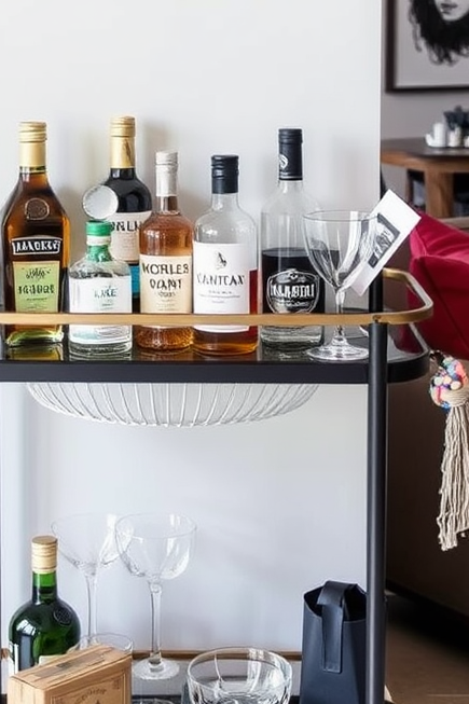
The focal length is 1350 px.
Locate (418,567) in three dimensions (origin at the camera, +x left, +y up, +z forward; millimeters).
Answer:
(-359, -417, 2717)

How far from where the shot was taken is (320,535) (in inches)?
83.8

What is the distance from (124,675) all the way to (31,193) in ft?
2.22

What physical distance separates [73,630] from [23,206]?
0.62 metres

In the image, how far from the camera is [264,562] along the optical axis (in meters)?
2.12

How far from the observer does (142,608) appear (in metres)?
2.13

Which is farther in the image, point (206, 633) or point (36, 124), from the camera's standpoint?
point (206, 633)

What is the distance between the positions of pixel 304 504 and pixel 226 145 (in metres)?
0.57

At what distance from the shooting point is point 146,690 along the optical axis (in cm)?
207

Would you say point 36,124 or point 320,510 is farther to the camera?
point 320,510

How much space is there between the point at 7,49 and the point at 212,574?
0.86 metres

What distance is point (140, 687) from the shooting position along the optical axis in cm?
207

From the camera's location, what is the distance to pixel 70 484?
2.07m

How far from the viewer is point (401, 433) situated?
2.75 m

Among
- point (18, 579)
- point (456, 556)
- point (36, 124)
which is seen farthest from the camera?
point (456, 556)

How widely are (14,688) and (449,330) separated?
124cm

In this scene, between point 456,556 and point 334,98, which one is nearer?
point 334,98

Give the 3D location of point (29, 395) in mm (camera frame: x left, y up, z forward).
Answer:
(308, -64, 2037)

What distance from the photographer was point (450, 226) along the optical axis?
9.86ft

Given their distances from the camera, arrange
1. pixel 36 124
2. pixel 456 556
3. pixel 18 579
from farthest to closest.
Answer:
pixel 456 556 > pixel 18 579 > pixel 36 124

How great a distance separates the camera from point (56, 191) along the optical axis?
193 cm

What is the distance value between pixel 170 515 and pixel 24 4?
2.54 ft

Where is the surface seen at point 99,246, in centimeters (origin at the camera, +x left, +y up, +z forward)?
(17, 14, 173)
